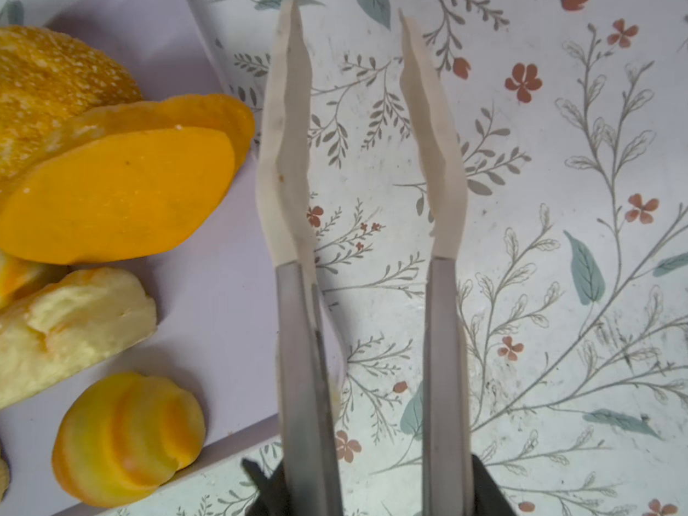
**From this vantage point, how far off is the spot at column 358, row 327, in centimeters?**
20.8 centimeters

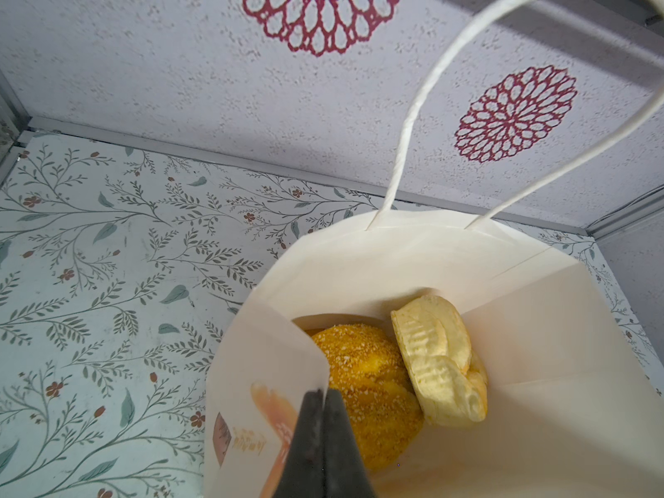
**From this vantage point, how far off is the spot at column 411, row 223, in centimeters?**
14.4 centimeters

